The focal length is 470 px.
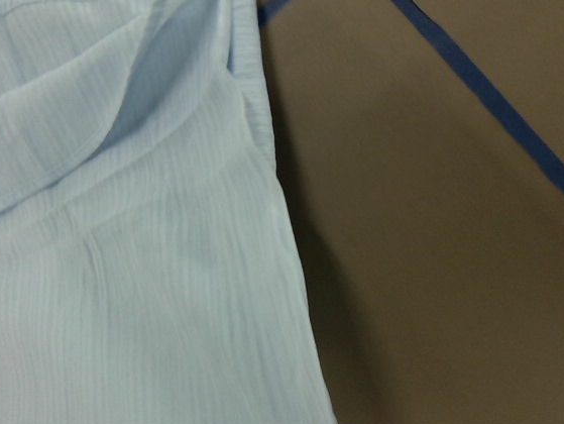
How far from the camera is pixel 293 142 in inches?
10.49

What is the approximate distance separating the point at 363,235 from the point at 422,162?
0.169 feet

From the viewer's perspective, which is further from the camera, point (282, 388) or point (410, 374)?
point (410, 374)

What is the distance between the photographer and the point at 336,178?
0.861 ft

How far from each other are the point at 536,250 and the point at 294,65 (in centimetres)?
16.5

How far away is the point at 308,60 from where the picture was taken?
10.31 inches

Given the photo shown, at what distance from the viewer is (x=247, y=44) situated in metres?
0.266

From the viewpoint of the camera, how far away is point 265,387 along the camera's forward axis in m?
0.217

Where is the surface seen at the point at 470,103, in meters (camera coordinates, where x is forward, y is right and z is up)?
(0.245, 0.100, 0.058)

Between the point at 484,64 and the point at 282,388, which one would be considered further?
the point at 484,64

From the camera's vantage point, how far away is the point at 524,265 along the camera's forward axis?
244 mm

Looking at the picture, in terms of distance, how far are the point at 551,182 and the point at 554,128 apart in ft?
0.091

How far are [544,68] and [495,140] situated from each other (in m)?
0.043

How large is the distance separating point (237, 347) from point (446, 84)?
175 mm

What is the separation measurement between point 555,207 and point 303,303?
14.2 cm

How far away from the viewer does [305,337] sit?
0.209 m

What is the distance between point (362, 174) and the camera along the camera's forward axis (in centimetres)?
26.0

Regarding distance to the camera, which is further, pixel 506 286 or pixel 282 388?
pixel 506 286

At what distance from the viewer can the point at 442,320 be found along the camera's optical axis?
254 mm

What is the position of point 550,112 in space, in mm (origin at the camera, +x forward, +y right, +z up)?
(237, 138, 51)

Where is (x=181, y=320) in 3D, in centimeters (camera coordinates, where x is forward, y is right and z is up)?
(24.9, -5.3, -5.7)
